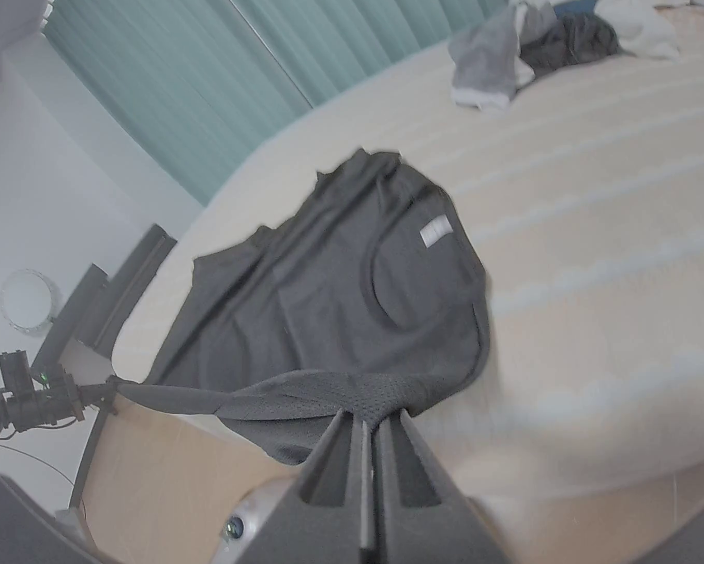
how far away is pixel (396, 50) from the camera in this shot ~46.2in
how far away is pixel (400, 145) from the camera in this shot ~16.7in
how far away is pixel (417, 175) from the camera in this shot ~12.6in
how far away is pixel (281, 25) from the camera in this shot ~44.7in
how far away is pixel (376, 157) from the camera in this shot ~16.0in
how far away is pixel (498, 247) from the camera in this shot ~8.2in
